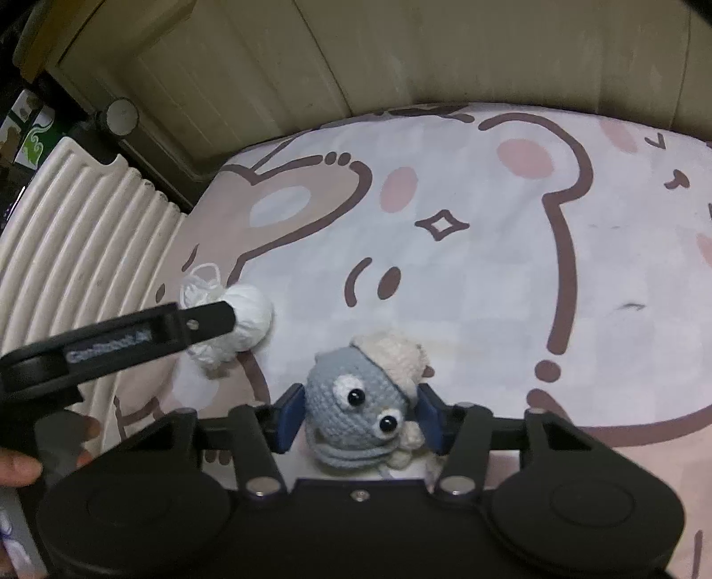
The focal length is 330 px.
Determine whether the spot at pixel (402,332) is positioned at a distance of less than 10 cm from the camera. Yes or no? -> No.
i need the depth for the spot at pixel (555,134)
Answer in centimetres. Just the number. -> 21.1
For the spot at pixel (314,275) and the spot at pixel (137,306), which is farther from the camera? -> spot at pixel (137,306)
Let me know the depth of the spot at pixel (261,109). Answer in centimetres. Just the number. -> 31.5
